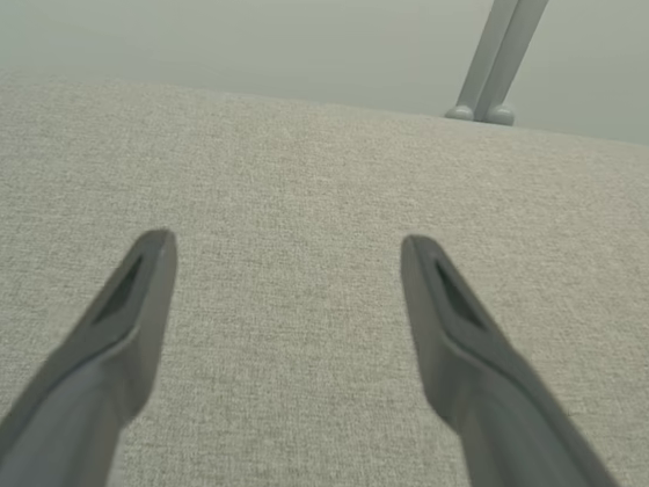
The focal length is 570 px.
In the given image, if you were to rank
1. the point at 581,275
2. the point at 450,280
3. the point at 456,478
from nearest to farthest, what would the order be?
1. the point at 450,280
2. the point at 456,478
3. the point at 581,275

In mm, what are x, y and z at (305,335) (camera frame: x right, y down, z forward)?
(-8, 37, 230)

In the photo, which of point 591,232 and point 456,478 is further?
point 591,232

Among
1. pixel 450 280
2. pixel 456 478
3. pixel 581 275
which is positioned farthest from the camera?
pixel 581 275

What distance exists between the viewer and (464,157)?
346 mm

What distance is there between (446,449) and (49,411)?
16.7cm

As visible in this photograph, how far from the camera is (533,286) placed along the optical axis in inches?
10.79

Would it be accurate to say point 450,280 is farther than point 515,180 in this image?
No

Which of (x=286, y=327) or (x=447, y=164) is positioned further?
(x=447, y=164)

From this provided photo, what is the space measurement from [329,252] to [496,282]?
0.256 feet

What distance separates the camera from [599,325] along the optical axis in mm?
265

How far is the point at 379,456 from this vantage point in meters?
0.201

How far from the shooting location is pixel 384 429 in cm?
20.8

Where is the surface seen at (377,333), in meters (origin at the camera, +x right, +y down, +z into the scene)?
(0.021, 0.037, 0.238)

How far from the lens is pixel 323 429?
0.203 metres

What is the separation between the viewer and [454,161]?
1.116ft

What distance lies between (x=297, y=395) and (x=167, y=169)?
142 millimetres

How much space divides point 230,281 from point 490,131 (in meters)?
0.218

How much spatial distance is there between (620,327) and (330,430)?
0.480 ft

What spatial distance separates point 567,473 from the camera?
0.069 meters

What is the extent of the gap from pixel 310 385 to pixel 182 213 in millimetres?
105

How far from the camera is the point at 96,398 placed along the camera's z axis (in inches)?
2.89

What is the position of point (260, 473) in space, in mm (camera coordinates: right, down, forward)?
(-22, 76, 188)
